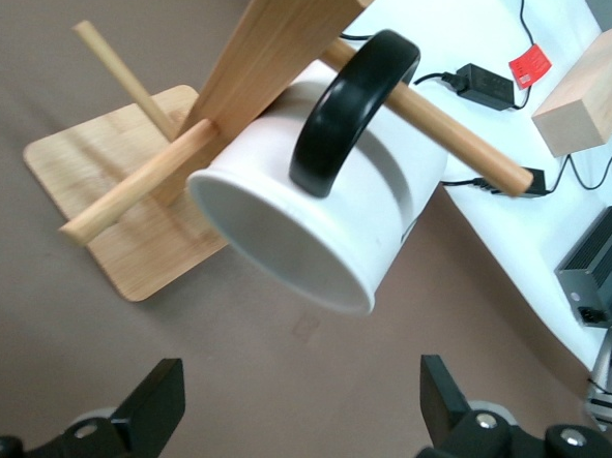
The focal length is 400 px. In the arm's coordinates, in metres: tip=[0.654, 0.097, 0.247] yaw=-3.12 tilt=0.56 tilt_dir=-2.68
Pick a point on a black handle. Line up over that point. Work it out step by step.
Black handle: pixel (352, 107)
Spot straight below the gripper: (188, 313)
Error right in the picture ≈ -0.012 m (measured parallel to the ground, though from here the point appears right of the landing spot)
Error up in the picture ≈ 0.086 m
Picture right, in the arm's axes = (cos(yaw), sin(yaw)) = (cos(-3.12), sin(-3.12)) = (-1.000, -0.022)
Picture up, in the arm's axes = (-sin(yaw), cos(yaw)) = (0.022, -1.000)
Move = error right × picture right + error up × picture up = -0.012 × (-1.000, -0.022) + 0.086 × (0.022, -1.000) = (0.014, -0.086) m
New position = tip + move = (0.654, 0.097) + (0.014, -0.086) = (0.668, 0.011) m
Length of the move = √(0.014² + (-0.086)²) = 0.087 m
Lined up before moving (within 0.02 m)? 0.087 ≥ 0.02, so no
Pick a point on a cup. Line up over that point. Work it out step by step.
Cup: pixel (317, 219)
Spot straight below the gripper: (188, 313)
Error right in the picture ≈ -0.011 m (measured parallel to the ground, though from here the point appears right of the landing spot)
Error up in the picture ≈ 0.055 m
Picture right, in the arm's axes = (cos(yaw), sin(yaw)) = (cos(-3.12), sin(-3.12)) = (-1.000, -0.022)
Picture up, in the arm's axes = (-sin(yaw), cos(yaw)) = (0.022, -1.000)
Move = error right × picture right + error up × picture up = -0.011 × (-1.000, -0.022) + 0.055 × (0.022, -1.000) = (0.012, -0.055) m
New position = tip + move = (0.654, 0.097) + (0.012, -0.055) = (0.666, 0.042) m
Length of the move = √(0.012² + (-0.055)²) = 0.056 m
Lined up before moving (within 0.02 m)? 0.056 ≥ 0.02, so no
